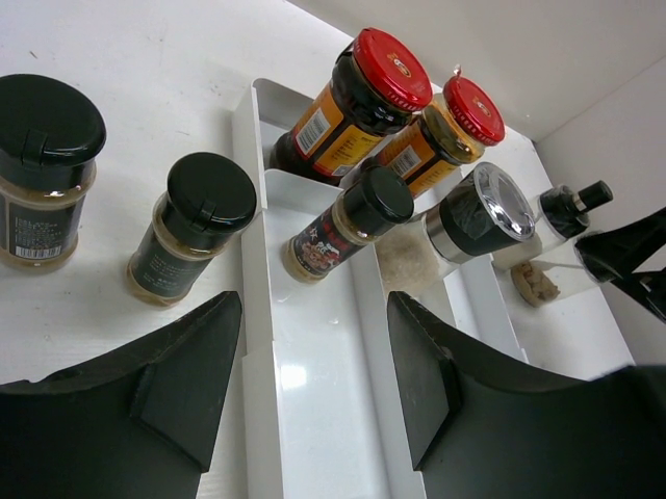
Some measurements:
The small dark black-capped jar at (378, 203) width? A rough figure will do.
That'd be about 33 mm.
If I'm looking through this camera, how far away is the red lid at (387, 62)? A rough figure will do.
About 262 mm.
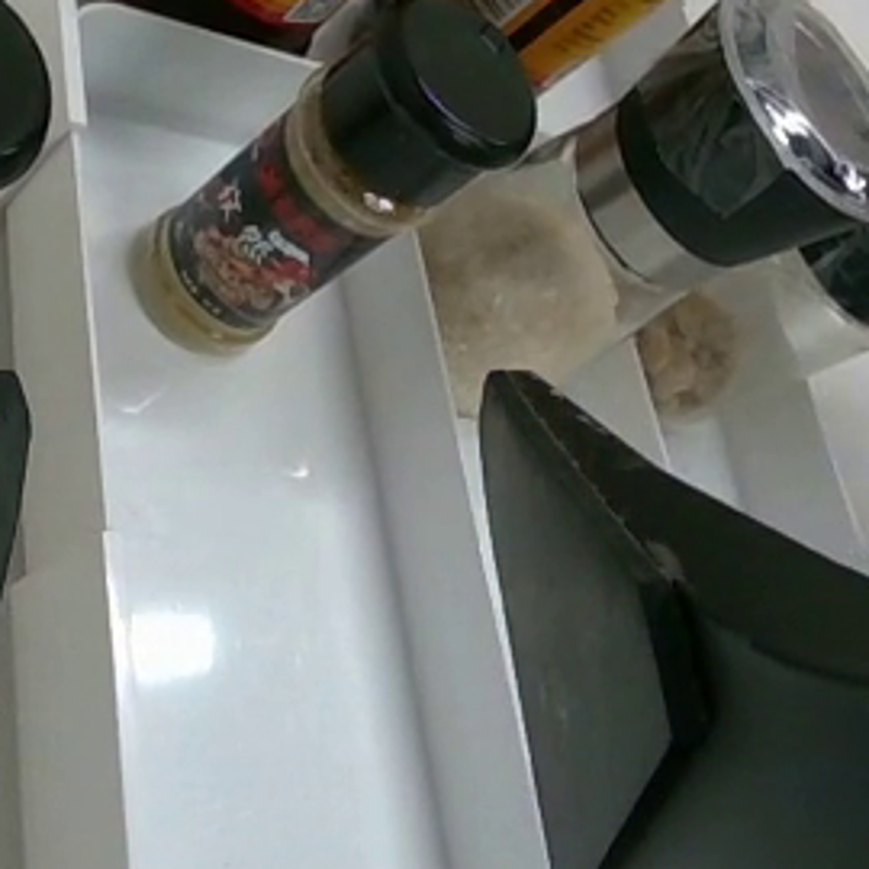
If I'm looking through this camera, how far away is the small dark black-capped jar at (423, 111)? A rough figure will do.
About 239 mm.
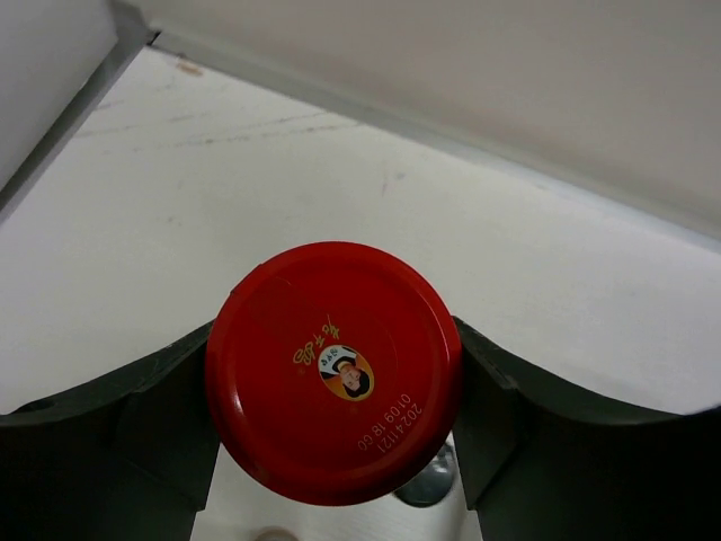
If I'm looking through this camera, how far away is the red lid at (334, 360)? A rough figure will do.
About 108 mm.
